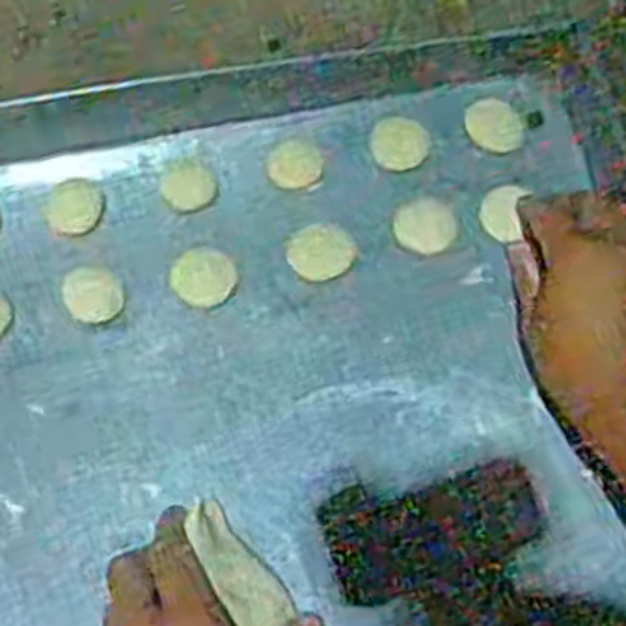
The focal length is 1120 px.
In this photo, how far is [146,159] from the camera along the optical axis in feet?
2.247

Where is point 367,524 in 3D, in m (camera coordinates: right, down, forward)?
(0.030, 0.115, 0.604)

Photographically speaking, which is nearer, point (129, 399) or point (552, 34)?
point (129, 399)

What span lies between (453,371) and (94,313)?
209 mm

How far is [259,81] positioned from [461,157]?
0.134 metres

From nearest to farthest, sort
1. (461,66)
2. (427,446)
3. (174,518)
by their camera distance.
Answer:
(174,518) < (427,446) < (461,66)

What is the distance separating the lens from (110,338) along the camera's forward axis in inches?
25.11

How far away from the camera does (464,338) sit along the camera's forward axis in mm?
639

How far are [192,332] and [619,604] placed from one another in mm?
272

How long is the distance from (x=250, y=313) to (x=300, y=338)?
3.2cm

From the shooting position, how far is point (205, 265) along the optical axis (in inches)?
25.73

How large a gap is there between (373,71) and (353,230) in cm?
10.4

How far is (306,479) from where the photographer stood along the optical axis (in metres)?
0.610

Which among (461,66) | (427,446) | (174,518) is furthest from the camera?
(461,66)

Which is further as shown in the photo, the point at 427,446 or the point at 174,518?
the point at 427,446

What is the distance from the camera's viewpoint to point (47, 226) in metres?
0.665

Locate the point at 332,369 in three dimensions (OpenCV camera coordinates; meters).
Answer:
(0.011, 0.033, 0.637)

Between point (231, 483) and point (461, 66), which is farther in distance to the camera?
point (461, 66)

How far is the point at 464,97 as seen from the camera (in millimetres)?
696

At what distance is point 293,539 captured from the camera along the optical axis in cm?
59.7

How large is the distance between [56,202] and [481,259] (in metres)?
0.256

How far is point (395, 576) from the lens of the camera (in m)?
0.592

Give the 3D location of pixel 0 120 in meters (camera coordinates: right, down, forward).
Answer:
(-0.191, -0.118, 0.685)
